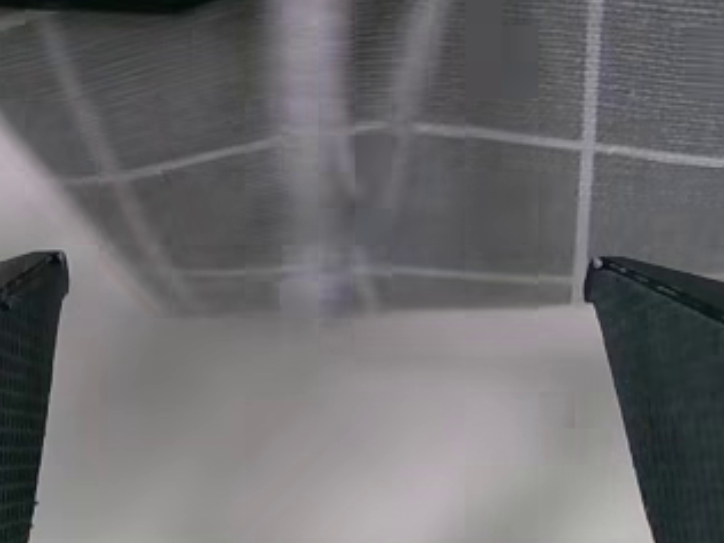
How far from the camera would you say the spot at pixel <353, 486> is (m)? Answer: 0.196 meters
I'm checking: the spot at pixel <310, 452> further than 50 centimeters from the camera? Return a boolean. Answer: False
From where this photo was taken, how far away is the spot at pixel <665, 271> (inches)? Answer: 3.9 inches
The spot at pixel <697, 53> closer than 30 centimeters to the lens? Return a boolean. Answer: True
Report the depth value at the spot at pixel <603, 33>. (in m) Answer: 0.139 meters
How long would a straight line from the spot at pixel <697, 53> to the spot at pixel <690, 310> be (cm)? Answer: 7.1 centimeters
